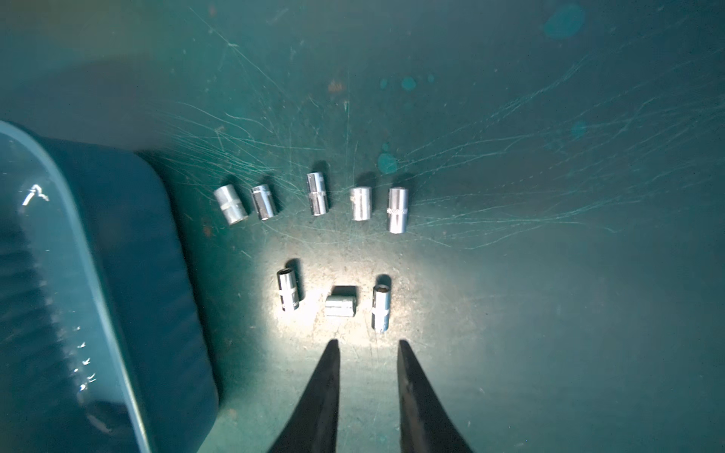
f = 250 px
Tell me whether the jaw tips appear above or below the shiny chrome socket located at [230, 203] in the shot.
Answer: below
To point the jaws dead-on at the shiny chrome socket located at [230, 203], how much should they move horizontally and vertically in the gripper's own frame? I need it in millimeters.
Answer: 89 left and 21 up
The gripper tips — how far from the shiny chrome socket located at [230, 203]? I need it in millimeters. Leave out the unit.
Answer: 132
